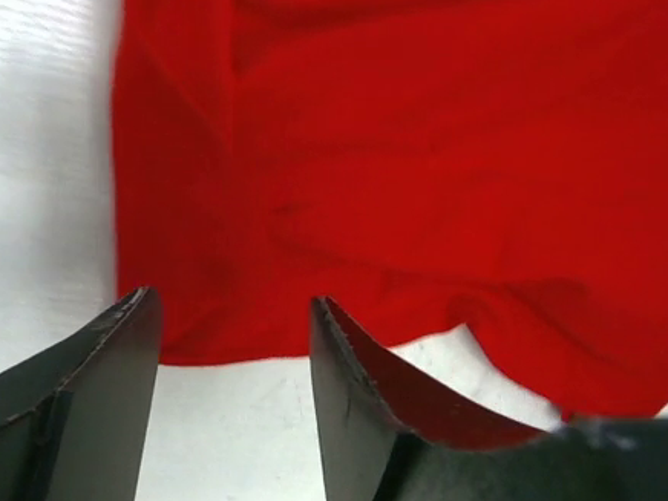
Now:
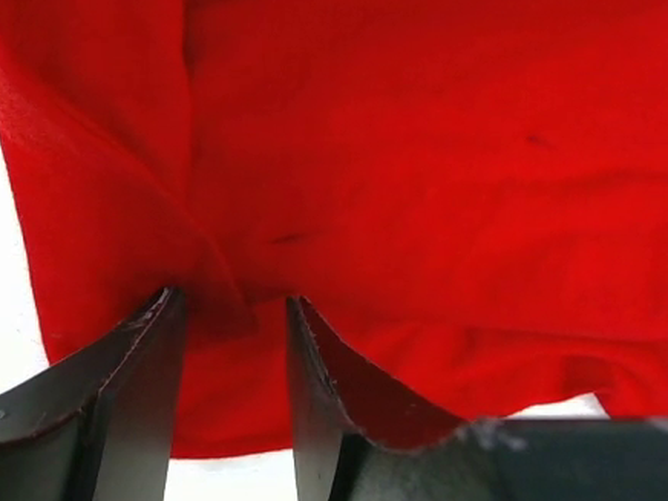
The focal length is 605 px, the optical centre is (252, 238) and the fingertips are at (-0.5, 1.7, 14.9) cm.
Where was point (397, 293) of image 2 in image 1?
[348, 248]
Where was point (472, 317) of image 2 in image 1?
[391, 264]
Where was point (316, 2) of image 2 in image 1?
[309, 51]
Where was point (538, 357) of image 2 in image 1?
[433, 297]
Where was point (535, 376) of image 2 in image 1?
[430, 311]
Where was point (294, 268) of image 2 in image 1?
[286, 229]
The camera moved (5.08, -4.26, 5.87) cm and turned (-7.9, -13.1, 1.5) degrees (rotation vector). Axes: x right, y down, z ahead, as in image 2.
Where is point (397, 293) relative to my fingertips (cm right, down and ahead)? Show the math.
In image 1: (348, 248)
Lens distortion: small
Without the rotation = (348, 248) rotated by (7.9, 13.1, -1.5) degrees = (499, 157)
Parallax in y = 157 - 293 = -136 px
Pixels from centre = 157 - 238 = -81 px
Depth = (focal length * move down - pixels from centre * move ahead) / parallax = (605 * (-4.26) - (-81) * 5.87) / (-136) = (-2577.3 - (-475.47)) / (-136) = -2101.83 / (-136) = 15.5 cm
Right of the camera = (x - centre x) * depth / focal length = (397 - 252) * 15.5 / 605 = 3.7 cm
Down from the camera = (y - centre y) * depth / focal length = (293 - 238) * 15.5 / 605 = 1.4 cm
Offset = (right, down, depth) - fingertips = (3.7, 1.4, 15.5) - (-0.5, 1.7, 14.9) = (4.2, -0.3, 0.6) cm
Between the fingers? maybe
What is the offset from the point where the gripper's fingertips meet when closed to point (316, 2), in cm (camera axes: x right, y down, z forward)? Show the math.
In image 1: (309, 51)
Lens distortion: small
Without the rotation = (309, 51) rotated by (7.9, 13.1, -1.5) degrees = (455, -61)
Parallax in x = 455 - 316 = 139 px
Pixels from centre = 455 - 252 = 203 px
Depth = (focal length * move right - pixels from centre * move ahead) / parallax = (605 * 5.08 - 203 * 5.87) / 139 = (3073.4 - 1191.61) / 139 = 1881.79 / 139 = 13.5 cm
Right of the camera = (x - centre x) * depth / focal length = (316 - 252) * 13.5 / 605 = 1.4 cm
Down from the camera = (y - centre y) * depth / focal length = (2 - 238) * 13.5 / 605 = -5.3 cm
Offset = (right, down, depth) - fingertips = (1.4, -5.3, 13.5) - (-0.5, 1.7, 14.9) = (1.9, -7.0, -1.4) cm
Between the fingers? no
